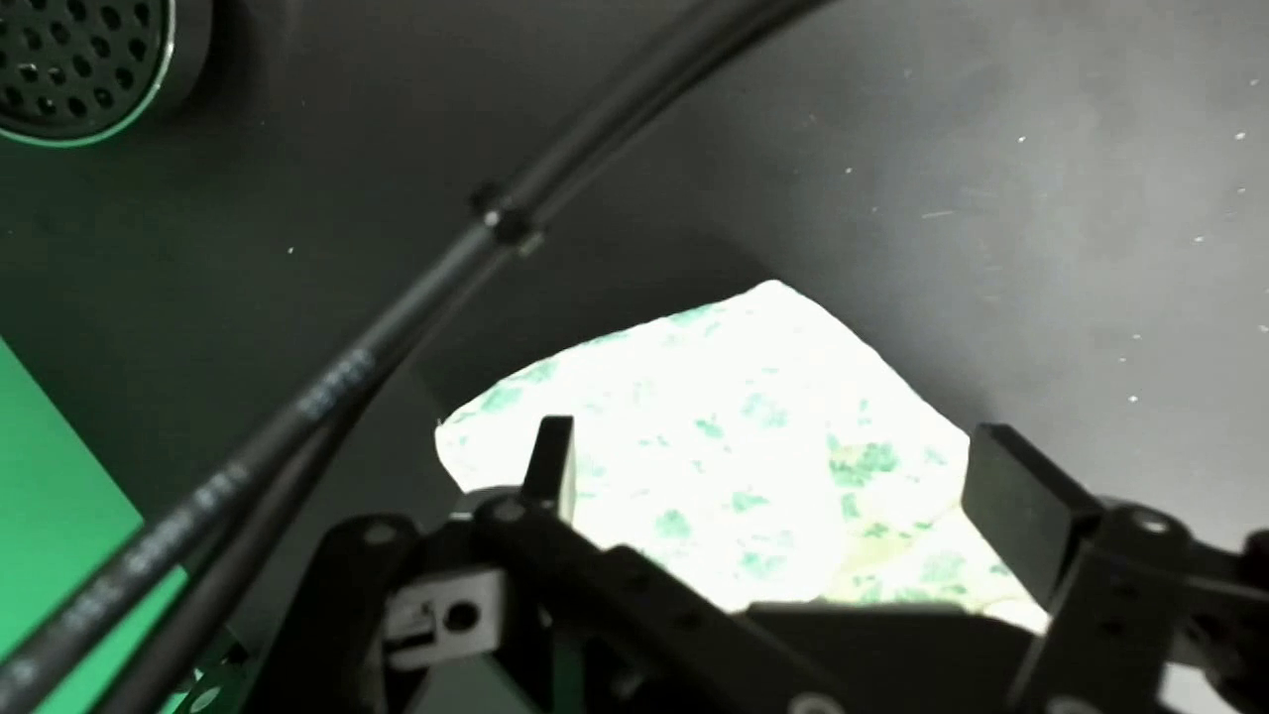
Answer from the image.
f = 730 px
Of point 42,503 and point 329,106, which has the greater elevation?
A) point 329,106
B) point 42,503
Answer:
B
